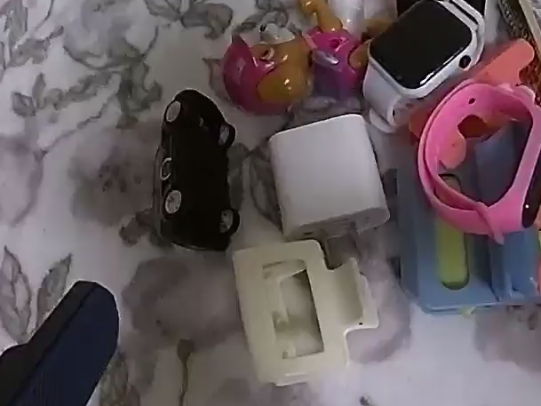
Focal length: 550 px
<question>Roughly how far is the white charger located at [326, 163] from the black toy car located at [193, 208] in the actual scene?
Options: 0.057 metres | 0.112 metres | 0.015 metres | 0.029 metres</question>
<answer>0.057 metres</answer>
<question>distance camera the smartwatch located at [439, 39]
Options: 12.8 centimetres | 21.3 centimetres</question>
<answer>21.3 centimetres</answer>
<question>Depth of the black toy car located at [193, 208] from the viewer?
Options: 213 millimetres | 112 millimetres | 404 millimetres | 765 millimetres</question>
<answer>213 millimetres</answer>
